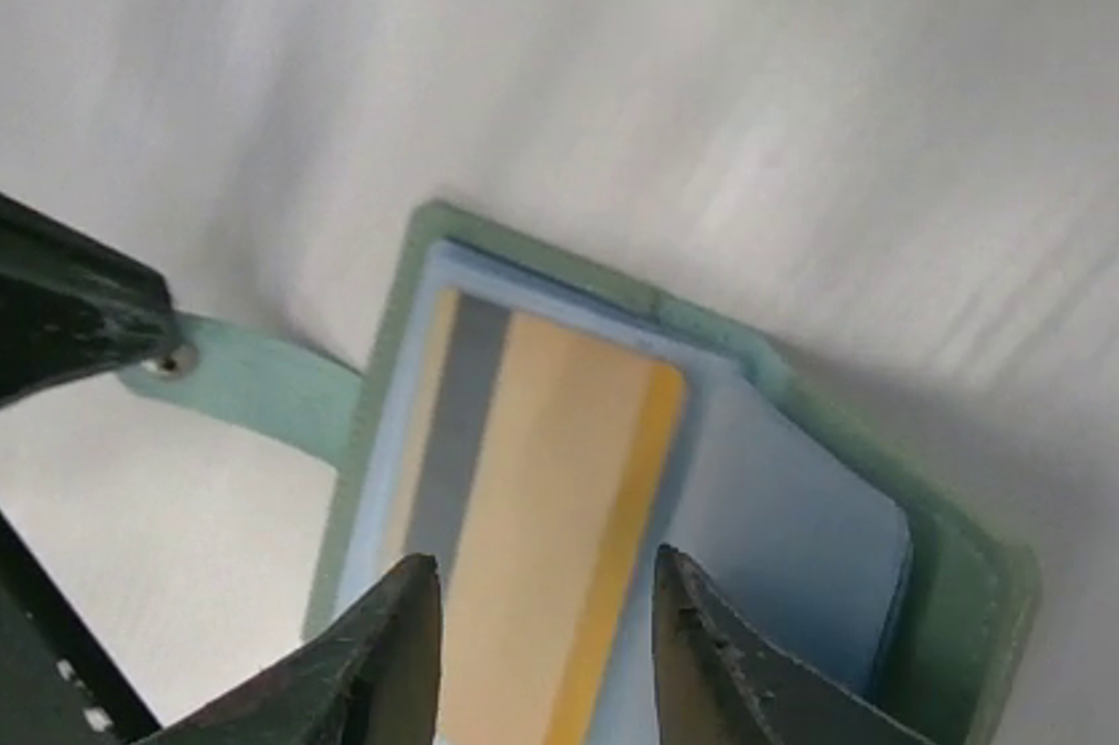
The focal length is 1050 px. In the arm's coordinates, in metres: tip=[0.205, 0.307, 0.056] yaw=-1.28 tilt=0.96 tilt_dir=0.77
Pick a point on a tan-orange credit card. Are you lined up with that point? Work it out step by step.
Tan-orange credit card: at (540, 425)
Spot straight below the gripper: (656, 545)
Gap right in the picture ≈ -0.025 m
Gap up in the picture ≈ 0.019 m
Picture right, in the arm's axes = (cos(yaw), sin(yaw)) = (cos(-1.28), sin(-1.28)) = (0.287, -0.958)
Picture up, in the arm's axes = (-sin(yaw), cos(yaw)) = (0.958, 0.287)
Move = gap right * picture right + gap up * picture up = -0.025 * (0.287, -0.958) + 0.019 * (0.958, 0.287) = (0.011, 0.029) m
Target = tip + move = (0.205, 0.307) + (0.011, 0.029) = (0.216, 0.336) m
Distance to move = sqrt(0.011^2 + 0.029^2) = 0.031 m
Lined up (within 0.02 m)? 0.031 >= 0.02, so no
